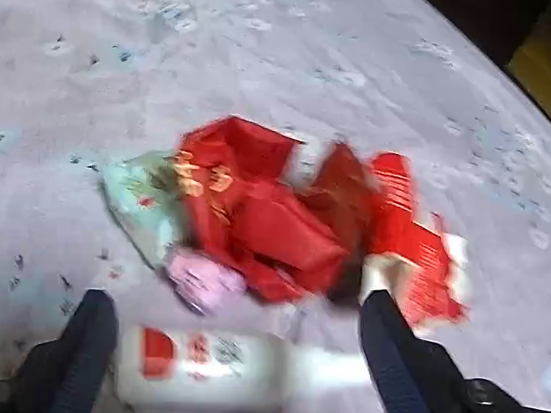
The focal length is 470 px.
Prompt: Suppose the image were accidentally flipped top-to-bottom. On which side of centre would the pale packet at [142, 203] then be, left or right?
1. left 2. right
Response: 1

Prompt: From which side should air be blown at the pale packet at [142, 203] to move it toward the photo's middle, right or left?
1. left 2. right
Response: 1

